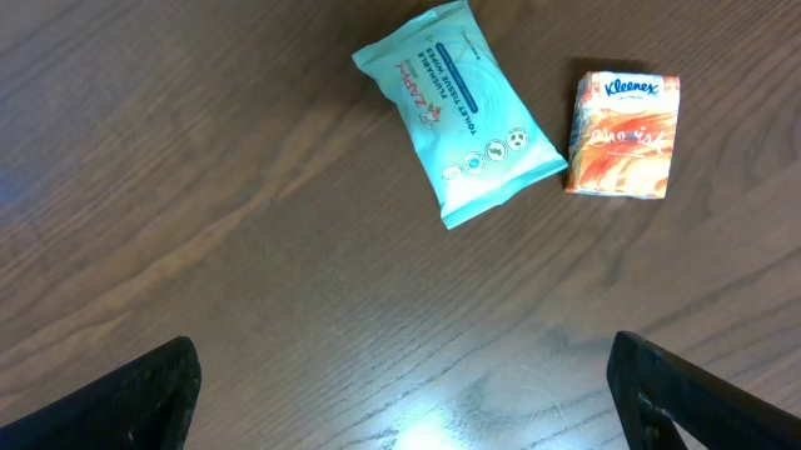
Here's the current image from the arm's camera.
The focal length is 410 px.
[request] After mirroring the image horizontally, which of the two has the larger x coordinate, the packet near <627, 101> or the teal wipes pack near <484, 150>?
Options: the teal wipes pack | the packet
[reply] the teal wipes pack
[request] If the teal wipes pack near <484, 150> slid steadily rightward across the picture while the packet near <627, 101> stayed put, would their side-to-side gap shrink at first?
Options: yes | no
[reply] yes
